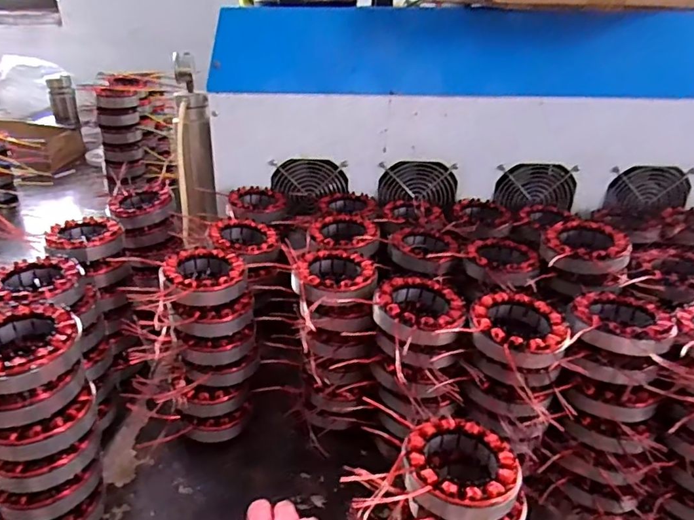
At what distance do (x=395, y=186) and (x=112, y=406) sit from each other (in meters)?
0.48

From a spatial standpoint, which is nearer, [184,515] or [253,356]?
[184,515]

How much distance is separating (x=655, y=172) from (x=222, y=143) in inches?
24.26

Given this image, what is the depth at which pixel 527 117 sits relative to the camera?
2.368 ft

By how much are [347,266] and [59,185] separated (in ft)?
3.26

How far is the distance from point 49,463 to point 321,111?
20.97 inches

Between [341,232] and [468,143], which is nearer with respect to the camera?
[341,232]

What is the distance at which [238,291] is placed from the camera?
0.52 m

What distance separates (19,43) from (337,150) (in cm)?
190.1

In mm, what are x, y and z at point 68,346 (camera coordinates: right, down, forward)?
(-220, 68, 392)

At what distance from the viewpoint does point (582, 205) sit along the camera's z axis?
780 millimetres

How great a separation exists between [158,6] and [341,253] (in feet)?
6.29

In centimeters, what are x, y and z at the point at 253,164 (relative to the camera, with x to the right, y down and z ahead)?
(-13.7, -14.1, 74.9)

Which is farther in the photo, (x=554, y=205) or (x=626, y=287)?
(x=554, y=205)

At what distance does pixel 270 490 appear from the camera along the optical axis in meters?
0.51

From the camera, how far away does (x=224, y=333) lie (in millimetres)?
517

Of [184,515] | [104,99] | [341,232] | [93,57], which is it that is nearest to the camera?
[184,515]

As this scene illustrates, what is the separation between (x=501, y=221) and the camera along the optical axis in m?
0.71

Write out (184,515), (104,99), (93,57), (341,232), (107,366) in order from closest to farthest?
(184,515)
(107,366)
(341,232)
(104,99)
(93,57)

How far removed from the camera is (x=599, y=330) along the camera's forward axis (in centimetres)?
47.8

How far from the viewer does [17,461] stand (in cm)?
39.5

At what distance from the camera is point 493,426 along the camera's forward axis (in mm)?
508

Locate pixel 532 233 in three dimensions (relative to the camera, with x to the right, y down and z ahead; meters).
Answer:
(0.245, -0.036, 0.704)
